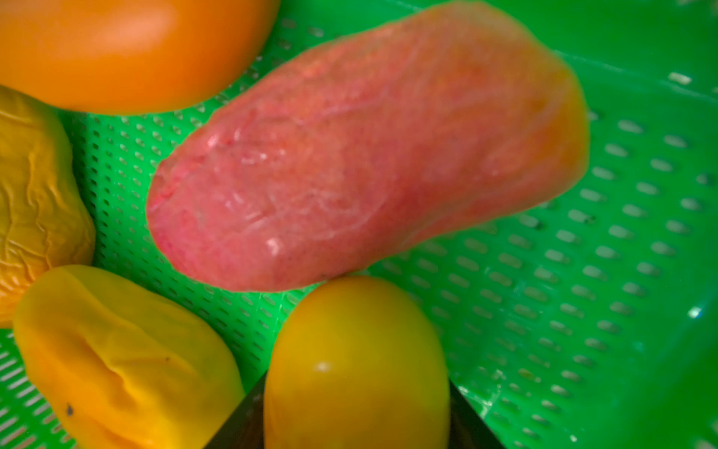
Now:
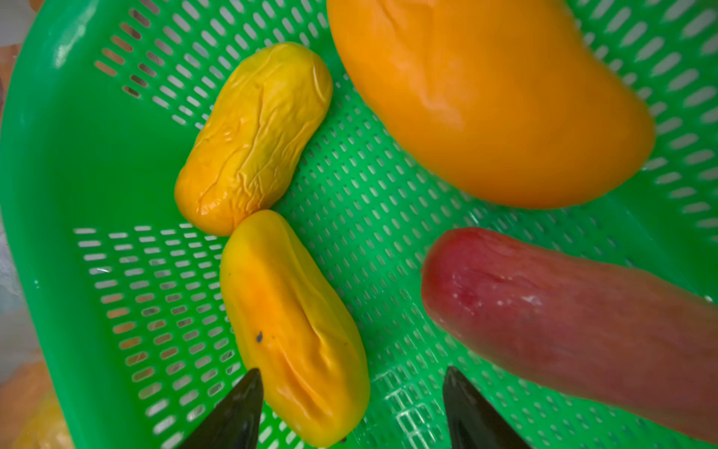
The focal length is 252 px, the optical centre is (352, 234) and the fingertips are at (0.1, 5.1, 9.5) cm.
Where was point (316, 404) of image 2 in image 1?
[142, 446]
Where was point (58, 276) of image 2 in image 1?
out of view
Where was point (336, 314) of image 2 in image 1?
[147, 333]
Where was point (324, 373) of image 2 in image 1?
[134, 410]
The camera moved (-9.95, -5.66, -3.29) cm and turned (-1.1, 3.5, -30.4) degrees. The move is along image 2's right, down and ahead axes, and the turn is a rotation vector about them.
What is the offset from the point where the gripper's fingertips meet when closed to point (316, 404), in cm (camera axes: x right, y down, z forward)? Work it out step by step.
Match in image 1: (142, 446)
Lens distortion: small
Without the rotation = (142, 446) rotated by (1.1, -3.5, 30.4) degrees = (34, 306)
Parallax in x = 34 − 316 = -282 px
Pixels from centre = 34 − 352 = -318 px
Depth = (focal length × move right − pixels from centre × move ahead) ÷ parallax = (252 × (-9.95) − (-318) × (-3.29)) ÷ (-282) = (-2507.4 − 1046.22) ÷ (-282) = -3553.62 ÷ (-282) = 12.6 cm
Right of the camera ≈ -1.8 cm
Down from the camera ≈ 7.9 cm
Offset = (right, down, depth) − fingertips = (-1.8, 7.9, 12.6) − (0.1, 5.1, 9.5) = (-1.9, 2.8, 3.1) cm
Between the fingers? no
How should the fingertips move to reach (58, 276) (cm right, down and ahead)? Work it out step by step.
Match in image 1: out of view, so can't triangulate
Depth by eye ≈ 11.5 cm
Right of the camera ≈ -13.5 cm
Down from the camera ≈ 1.7 cm
Offset = (right, down, depth) − fingertips = (-13.5, 1.7, 11.5) − (0.1, 5.1, 9.5) = (-13.6, -3.4, 2.0) cm
Between the fingers? no
